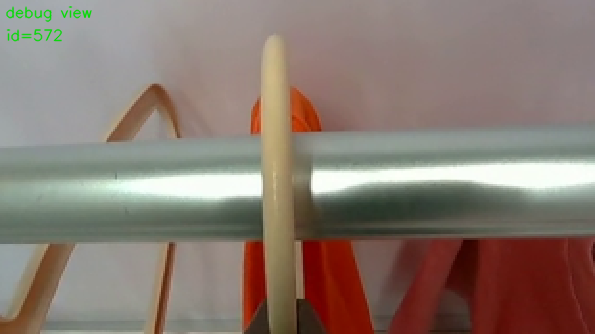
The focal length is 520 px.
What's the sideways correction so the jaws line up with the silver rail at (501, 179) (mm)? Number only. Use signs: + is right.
44
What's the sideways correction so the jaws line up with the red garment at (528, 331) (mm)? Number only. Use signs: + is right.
153
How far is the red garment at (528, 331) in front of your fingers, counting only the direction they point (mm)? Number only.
85
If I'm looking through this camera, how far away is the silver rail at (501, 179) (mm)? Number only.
106
